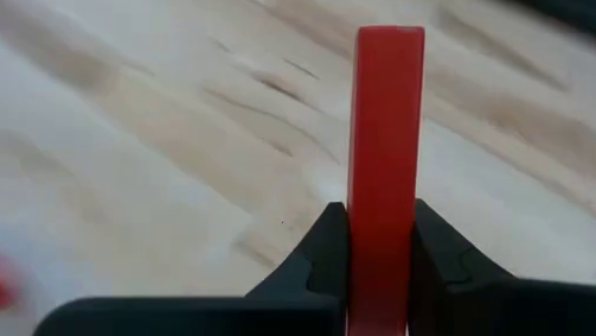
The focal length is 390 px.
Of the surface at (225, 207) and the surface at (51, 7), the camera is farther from the surface at (51, 7).
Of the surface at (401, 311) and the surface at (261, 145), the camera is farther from the surface at (261, 145).
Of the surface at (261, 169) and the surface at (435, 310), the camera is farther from the surface at (261, 169).
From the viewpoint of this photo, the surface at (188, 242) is 24.2 centimeters away.
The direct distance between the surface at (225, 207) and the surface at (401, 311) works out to 17.4 centimeters.
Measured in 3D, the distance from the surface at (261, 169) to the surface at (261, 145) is 1.7 centimeters.
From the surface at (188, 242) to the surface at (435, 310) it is 20.0 centimeters.
